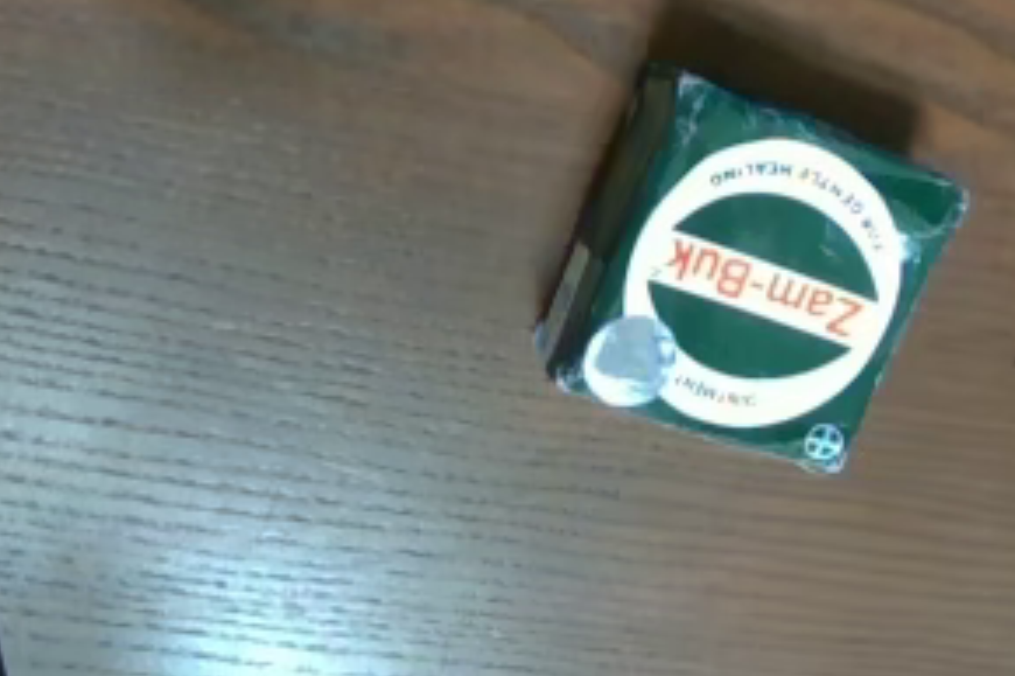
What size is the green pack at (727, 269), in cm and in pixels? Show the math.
True size ≈ 6.5 cm
Edges: (586, 213), (898, 338)
Size in the image = √((898 - 586)² + (338 - 213)²) = 336 px
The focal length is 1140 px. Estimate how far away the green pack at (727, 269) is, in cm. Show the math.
Distance = focal length × true size / size in the image = 1140 × 6.5 / 336 = 22.1 cm
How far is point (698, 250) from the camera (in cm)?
20.7
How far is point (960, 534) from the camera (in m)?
0.27
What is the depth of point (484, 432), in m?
0.23
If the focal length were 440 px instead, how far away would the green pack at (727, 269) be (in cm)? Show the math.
Distance = focal length × true size / size in the image = 440 × 6.5 / 336 = 8.5 cm
